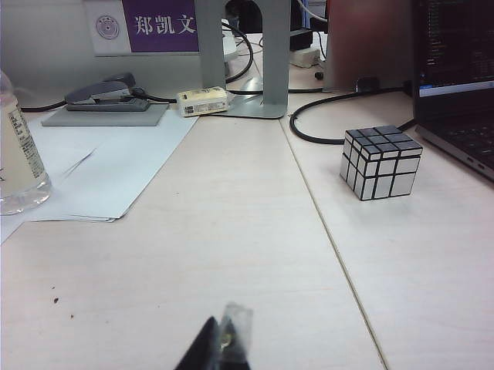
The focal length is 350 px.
With respect to the fingertips, the bottle near 25,180 shows up on the left side of the frame.
compared to the cube near 381,157, the bottle near 25,180 is more to the left in this shot.
